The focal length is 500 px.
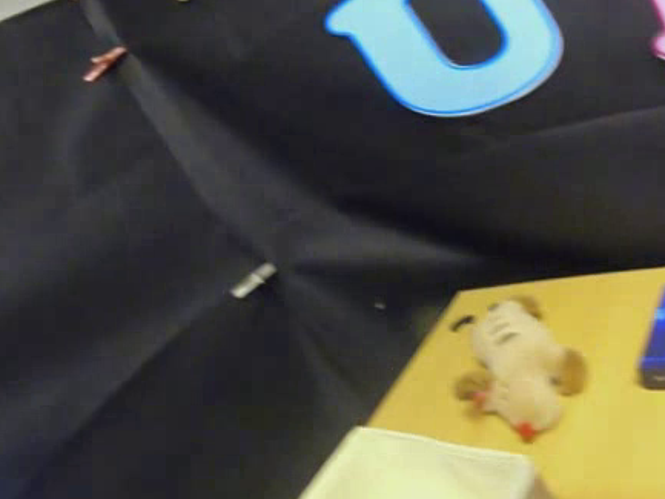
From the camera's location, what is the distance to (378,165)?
939 mm

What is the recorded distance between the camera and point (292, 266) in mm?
1107

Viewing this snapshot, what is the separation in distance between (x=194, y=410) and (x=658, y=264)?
0.90m

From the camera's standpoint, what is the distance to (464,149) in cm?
81.3

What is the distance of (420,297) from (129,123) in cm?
83.9

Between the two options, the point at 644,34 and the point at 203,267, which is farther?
the point at 203,267

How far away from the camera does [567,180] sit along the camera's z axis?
0.73m

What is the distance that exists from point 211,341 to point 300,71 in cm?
61.5

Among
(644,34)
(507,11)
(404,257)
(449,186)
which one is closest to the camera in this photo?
(644,34)

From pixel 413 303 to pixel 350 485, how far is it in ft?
2.27

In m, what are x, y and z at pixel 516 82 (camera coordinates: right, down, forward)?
(0.245, -0.302, 0.687)

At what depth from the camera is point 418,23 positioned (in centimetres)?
71.5

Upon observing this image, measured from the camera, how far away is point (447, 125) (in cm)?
80.3

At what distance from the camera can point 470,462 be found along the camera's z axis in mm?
327

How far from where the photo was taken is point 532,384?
0.51 m

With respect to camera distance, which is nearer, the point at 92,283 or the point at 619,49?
the point at 619,49

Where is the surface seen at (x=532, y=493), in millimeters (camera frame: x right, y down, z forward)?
(123, 175, 264)

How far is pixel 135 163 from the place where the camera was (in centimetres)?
108.4

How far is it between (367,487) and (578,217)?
596mm

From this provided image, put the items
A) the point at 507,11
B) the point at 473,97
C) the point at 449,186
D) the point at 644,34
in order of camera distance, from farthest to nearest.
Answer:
the point at 449,186 > the point at 473,97 > the point at 507,11 > the point at 644,34

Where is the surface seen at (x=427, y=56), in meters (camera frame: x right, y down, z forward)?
(0.121, -0.360, 0.745)

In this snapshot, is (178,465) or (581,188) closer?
(581,188)

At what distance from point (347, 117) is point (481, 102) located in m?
0.26
